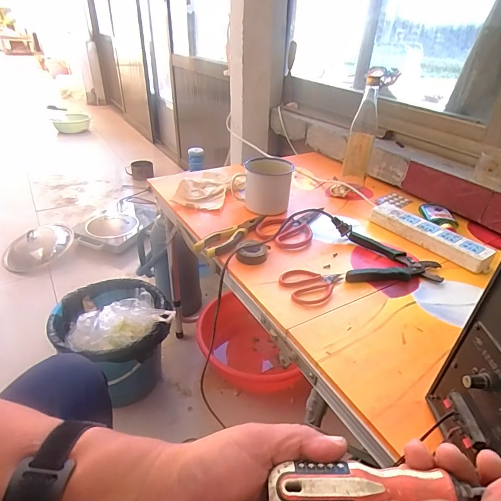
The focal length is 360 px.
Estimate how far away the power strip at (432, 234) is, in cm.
69.8
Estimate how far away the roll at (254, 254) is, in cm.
63.7
